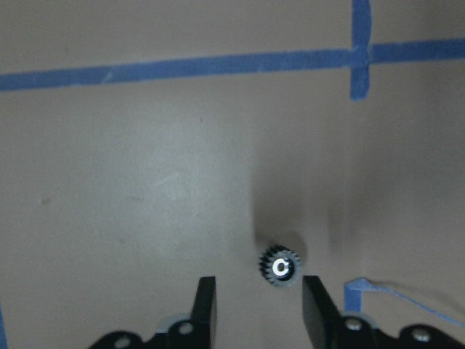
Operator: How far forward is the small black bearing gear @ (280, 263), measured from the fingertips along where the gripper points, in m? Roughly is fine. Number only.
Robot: 0.04
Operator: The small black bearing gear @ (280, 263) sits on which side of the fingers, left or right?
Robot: right
